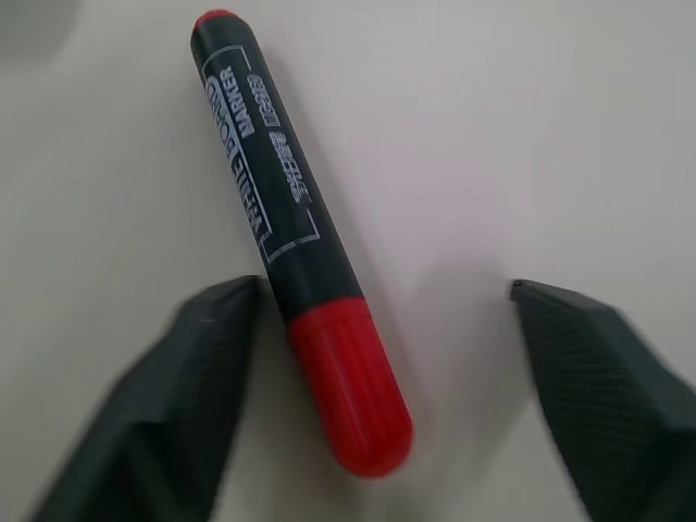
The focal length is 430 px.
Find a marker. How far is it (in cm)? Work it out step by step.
Position in the image: (332, 332)
Opposite edges: (262, 256), (334, 229)
Size in pixels = sqrt((334 - 262)^2 + (256 - 229)^2) = 77 px
Physical size: about 1.6 cm
Depth = focal length * physical size / size in pixels = 430 * 1.6 / 77 = 8.9 cm
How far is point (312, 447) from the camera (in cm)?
9.1
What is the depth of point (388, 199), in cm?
11.0
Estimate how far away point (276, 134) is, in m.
0.098
